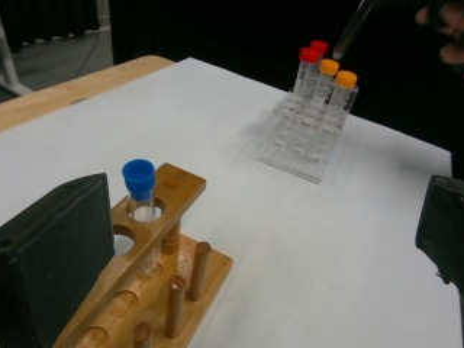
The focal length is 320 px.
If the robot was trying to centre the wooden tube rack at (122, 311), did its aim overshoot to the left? No.
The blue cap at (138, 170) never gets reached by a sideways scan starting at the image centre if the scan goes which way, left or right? Right.
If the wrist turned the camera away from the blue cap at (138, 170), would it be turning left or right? Right.
